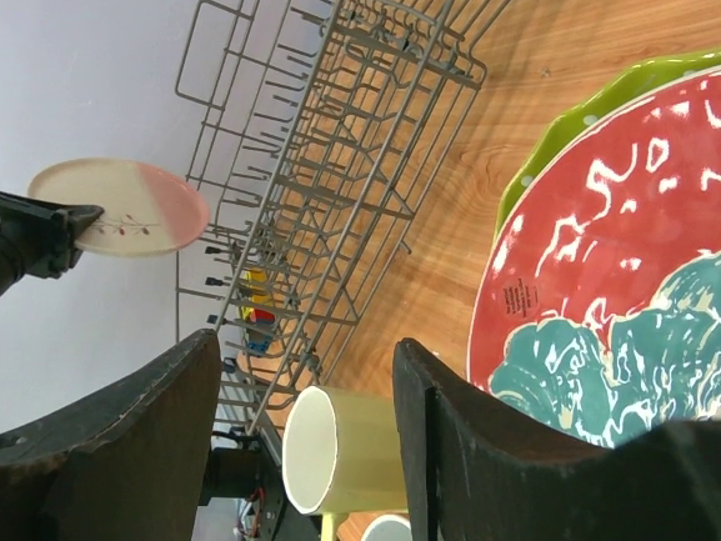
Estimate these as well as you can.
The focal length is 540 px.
From where this photo was taken, how far away is point [185, 294]? Report lengths in centimeters.
Close to 92.2 centimeters.
From where this photo was taken, how far away is point [150, 86]? Report lengths in centimeters.
Close to 82.3 centimeters.
From where this photo was taken, how far away is point [259, 185]? Report lengths in centimeters.
Close to 92.7 centimeters.
